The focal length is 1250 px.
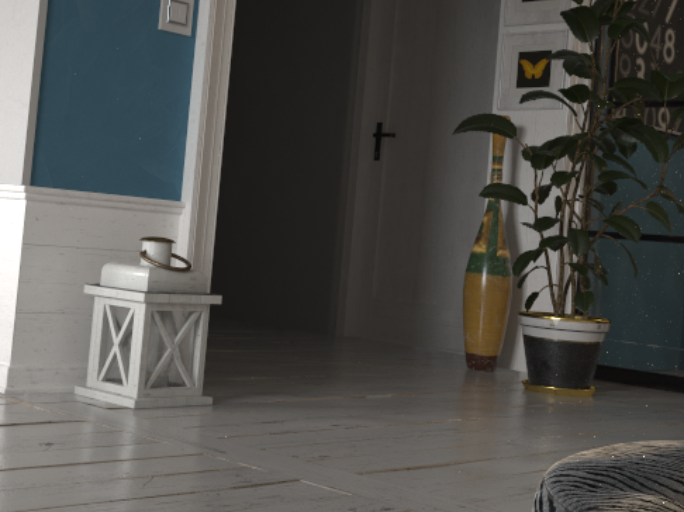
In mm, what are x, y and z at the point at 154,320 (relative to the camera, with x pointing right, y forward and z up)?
(-532, 3567, -180)

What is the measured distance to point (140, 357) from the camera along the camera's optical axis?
353 cm

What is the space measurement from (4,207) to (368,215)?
3291 millimetres

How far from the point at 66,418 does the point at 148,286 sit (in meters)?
0.48

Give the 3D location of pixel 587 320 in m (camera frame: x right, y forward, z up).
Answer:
(0.92, 4.69, -0.24)

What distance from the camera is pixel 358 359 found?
18.1 feet

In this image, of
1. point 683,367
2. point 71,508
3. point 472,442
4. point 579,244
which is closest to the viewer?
point 71,508

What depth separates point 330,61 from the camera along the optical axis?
6.88 meters

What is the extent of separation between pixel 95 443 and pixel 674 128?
10.6 feet

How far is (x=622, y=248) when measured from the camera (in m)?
5.41

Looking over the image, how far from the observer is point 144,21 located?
3.85 metres

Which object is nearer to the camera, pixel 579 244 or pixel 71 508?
pixel 71 508

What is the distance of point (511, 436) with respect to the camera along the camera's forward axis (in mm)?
3558

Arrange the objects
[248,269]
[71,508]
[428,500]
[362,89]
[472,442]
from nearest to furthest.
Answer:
[71,508], [428,500], [472,442], [362,89], [248,269]

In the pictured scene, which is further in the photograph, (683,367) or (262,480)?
(683,367)

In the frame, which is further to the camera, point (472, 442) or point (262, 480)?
point (472, 442)

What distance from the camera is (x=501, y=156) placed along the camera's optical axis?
17.9ft

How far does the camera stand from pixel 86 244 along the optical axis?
3763mm

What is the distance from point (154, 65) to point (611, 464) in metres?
3.07

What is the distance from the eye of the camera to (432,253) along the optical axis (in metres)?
6.46

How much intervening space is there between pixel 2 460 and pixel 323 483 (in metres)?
0.67

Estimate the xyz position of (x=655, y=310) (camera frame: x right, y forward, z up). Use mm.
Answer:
(1333, 5291, -229)

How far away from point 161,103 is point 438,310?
9.18 ft
